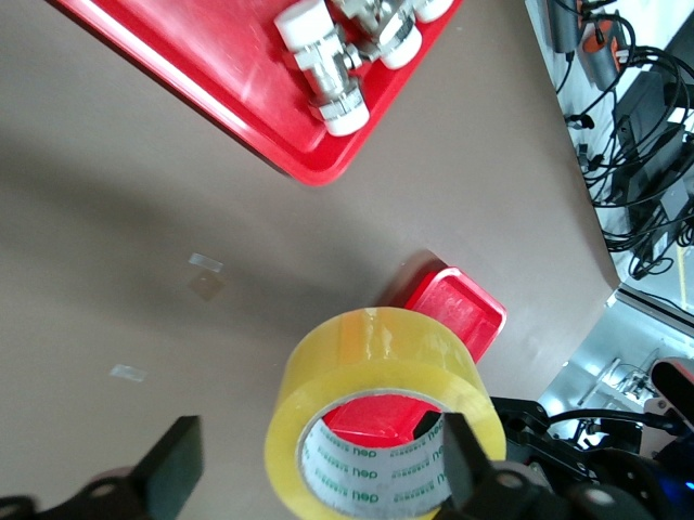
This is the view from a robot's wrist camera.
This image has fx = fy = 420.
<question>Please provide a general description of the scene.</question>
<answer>A grey-brown work surface holds a red tray with metal valve fittings that have white caps. A roll of clear yellowish tape lies partly over a smaller red object, and dark gripper fingers are visible at the lower edge. Black cables and other equipment can be seen beyond the surface on the right.</answer>
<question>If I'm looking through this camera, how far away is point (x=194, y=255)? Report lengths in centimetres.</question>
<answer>39.1</answer>
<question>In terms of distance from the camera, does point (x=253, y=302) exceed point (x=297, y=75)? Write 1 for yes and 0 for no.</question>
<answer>1</answer>
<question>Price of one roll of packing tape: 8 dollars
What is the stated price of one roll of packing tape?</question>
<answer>The stated price of one roll is 8 dollars.</answer>
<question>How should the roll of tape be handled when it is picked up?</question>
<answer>The roll should be gripped firmly across its ring wall, with one finger inside the core and the other outside.</answer>
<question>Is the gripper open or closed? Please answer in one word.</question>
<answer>Open</answer>
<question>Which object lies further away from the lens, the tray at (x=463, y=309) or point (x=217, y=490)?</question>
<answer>tray at (x=463, y=309)</answer>
